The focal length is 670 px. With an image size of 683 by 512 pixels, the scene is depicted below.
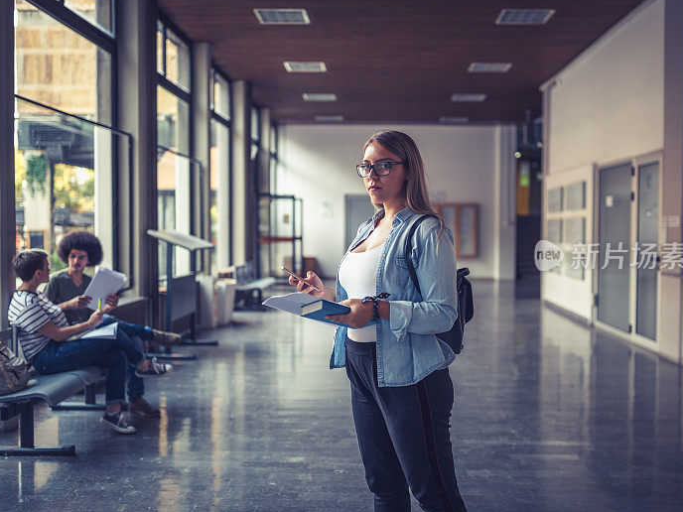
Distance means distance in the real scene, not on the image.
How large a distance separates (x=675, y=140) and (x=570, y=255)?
3694 millimetres

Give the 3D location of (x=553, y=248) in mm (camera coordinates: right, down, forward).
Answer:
(3377, -119, 10657)

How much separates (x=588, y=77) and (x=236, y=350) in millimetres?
5972

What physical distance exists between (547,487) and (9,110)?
3.62 m

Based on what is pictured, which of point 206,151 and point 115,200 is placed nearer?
point 115,200

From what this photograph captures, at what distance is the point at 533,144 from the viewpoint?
1647cm

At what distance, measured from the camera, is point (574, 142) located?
9.61 metres

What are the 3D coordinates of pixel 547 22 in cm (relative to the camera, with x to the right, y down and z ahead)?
(242, -274, 785)

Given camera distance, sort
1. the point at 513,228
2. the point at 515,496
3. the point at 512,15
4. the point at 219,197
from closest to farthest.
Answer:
the point at 515,496 < the point at 512,15 < the point at 219,197 < the point at 513,228

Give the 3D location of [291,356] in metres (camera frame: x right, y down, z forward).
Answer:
(-0.49, 0.98, 6.55)

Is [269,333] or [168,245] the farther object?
[269,333]

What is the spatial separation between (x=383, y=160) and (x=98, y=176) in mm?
4741

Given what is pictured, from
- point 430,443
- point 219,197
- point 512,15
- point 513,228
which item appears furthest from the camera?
point 513,228

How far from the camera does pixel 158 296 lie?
22.5ft

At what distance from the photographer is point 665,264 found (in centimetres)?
648

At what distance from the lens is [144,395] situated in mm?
4978

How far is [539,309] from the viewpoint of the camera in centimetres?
1058

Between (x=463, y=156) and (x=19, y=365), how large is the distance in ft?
46.8

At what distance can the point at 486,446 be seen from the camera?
379 centimetres

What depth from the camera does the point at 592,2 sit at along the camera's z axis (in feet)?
23.3

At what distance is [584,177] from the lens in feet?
29.5

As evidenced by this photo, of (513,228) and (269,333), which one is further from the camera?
(513,228)

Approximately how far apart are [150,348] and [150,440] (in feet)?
9.57
